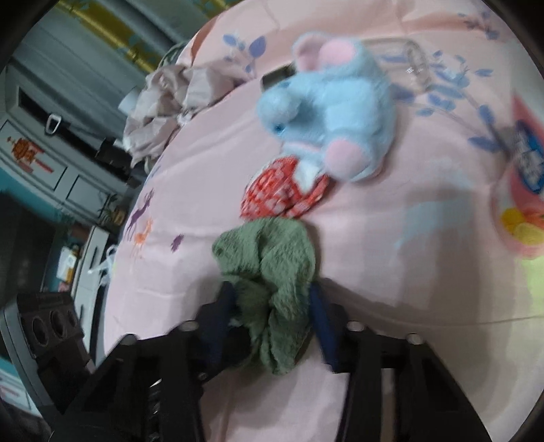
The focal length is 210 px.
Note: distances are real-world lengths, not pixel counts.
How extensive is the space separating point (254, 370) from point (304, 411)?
44 millimetres

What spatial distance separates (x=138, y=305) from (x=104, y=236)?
1958 mm

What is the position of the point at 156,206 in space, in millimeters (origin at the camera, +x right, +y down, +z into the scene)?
(-193, -45, 317)

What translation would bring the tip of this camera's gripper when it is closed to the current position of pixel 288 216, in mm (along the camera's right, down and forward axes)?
(11, -48, 13)

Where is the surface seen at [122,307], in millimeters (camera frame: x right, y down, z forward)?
(-235, 118, 259)

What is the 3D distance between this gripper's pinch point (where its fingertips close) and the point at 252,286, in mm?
17

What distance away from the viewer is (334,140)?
0.341ft

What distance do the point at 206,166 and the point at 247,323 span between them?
0.228 meters

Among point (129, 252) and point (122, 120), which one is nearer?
point (129, 252)

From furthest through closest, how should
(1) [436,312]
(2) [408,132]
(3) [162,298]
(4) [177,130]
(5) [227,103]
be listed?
(4) [177,130], (5) [227,103], (3) [162,298], (2) [408,132], (1) [436,312]

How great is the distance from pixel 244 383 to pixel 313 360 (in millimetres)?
53

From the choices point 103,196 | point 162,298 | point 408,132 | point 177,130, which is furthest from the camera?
point 103,196

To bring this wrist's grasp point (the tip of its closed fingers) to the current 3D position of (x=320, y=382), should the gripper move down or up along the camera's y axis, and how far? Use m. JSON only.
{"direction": "down", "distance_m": 0.046}

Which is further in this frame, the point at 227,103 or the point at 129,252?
the point at 227,103

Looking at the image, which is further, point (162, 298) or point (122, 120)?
point (122, 120)

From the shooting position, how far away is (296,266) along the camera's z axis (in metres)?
0.118

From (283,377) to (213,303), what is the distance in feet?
0.211

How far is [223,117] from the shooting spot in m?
0.326

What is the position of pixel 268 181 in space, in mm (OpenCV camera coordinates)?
(-1, -34, 135)

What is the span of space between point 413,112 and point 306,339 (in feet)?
0.645

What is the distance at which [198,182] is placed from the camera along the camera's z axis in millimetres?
262

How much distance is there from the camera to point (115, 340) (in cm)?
24.0

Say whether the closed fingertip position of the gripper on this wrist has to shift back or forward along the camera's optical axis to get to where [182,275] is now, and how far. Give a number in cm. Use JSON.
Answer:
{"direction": "forward", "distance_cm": 7.0}

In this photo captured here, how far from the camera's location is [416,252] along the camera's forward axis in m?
0.095

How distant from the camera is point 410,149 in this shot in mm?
119

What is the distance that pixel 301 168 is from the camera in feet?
0.416

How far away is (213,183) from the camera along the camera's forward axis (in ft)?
0.790
